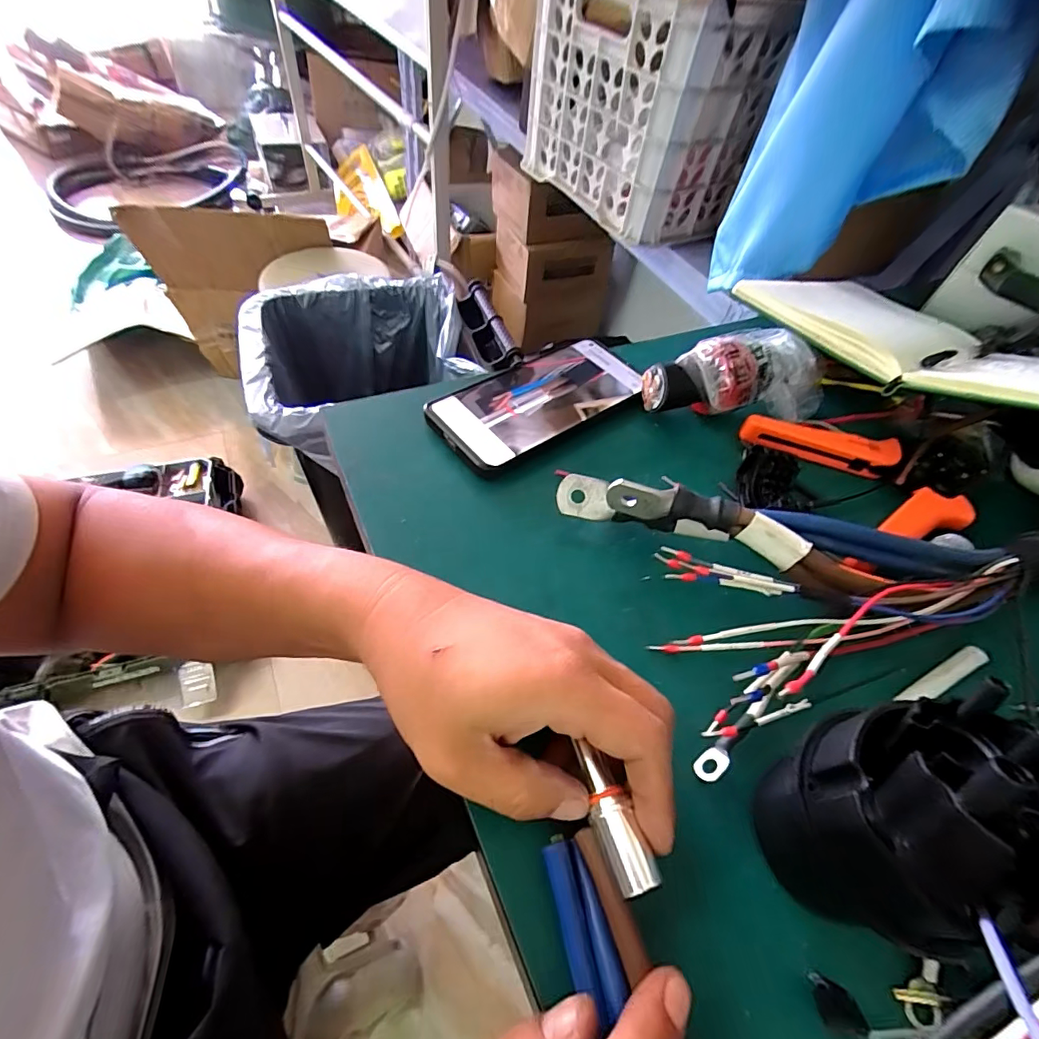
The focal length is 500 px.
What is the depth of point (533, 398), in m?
0.35
